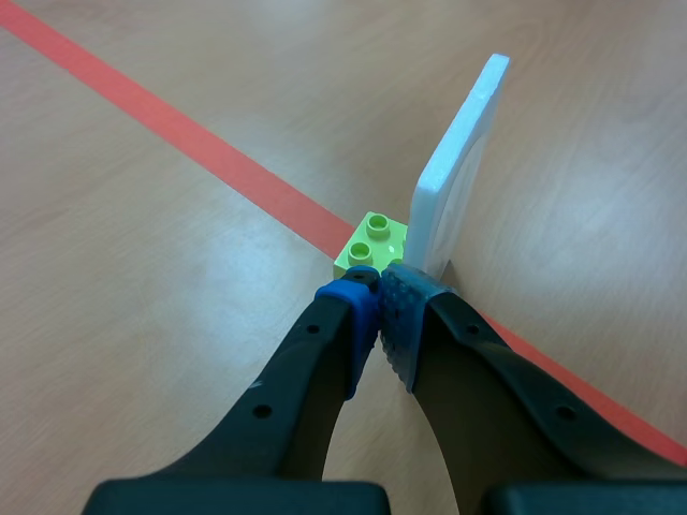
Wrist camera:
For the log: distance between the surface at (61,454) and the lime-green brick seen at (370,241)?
Approximately 12.8 cm.
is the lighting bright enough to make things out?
yes, it's well lit, with some soft glare on the surface.
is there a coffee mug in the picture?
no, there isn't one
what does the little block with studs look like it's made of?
plastic
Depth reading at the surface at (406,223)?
Approximately 19.3 cm.
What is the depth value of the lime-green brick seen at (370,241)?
Approximately 16.6 cm.
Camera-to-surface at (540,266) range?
Approximately 18.6 cm.
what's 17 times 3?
51
